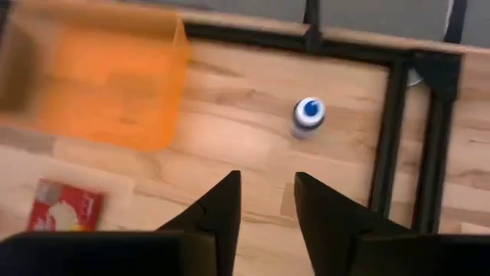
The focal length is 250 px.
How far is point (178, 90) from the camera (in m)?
0.366
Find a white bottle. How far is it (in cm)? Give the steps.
Position in the image: (308, 112)
Edges: (292, 116), (323, 120)
Apparent span = sqrt((323 - 292)^2 + (120 - 116)^2) = 31 px
Actual span: about 3.4 cm
Depth = focal length * actual span / apparent span = 250 * 3.4 / 31 = 27.4 cm
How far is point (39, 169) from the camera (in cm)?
38.8
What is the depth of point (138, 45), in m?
0.396
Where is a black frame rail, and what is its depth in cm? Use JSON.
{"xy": [438, 65], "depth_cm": 31.6}
